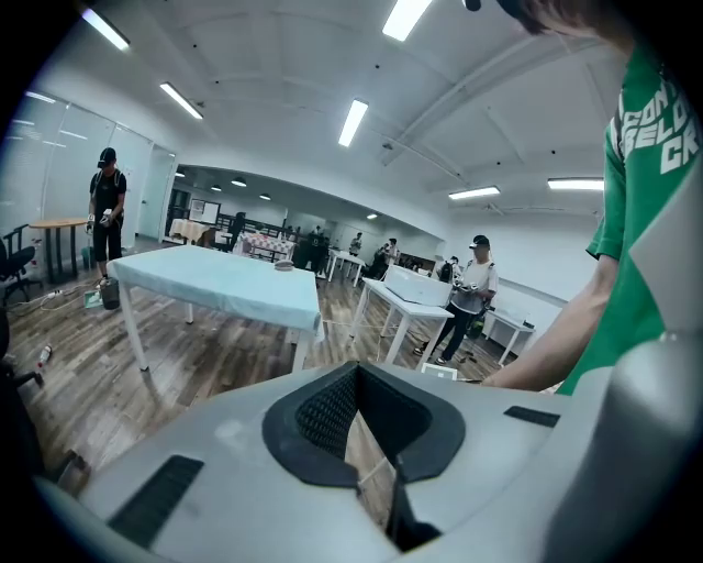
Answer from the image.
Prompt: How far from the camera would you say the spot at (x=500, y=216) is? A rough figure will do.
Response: I'd say 125 inches.

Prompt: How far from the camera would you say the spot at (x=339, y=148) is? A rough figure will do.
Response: I'd say 133 inches.

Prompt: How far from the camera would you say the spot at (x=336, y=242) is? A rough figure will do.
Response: I'd say 206 inches.

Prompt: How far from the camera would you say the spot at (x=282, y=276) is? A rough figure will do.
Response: I'd say 43 inches.

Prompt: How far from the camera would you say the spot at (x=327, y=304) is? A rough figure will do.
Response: I'd say 111 inches.

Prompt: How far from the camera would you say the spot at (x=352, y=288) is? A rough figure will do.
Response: I'd say 169 inches.

